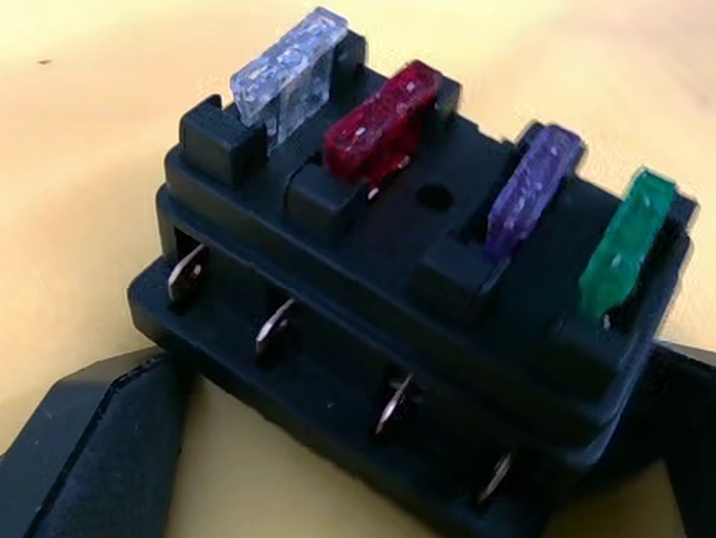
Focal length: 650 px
### Point [17, 254] or point [534, 345], farther from camera?
Point [17, 254] is further away.

### depth from camera for point [263, 489]
I'd say 91 mm.

### Depth of point [601, 257] from the viewer?
It's about 69 mm away.

### is point [149, 298] closer than 220 mm to the camera
(Y/N)
Y

### What's the distance to point [280, 343] from the camera position?
Approximately 86 mm.

### Please report the distance between the lens and point [205, 371].
It's about 88 mm away.

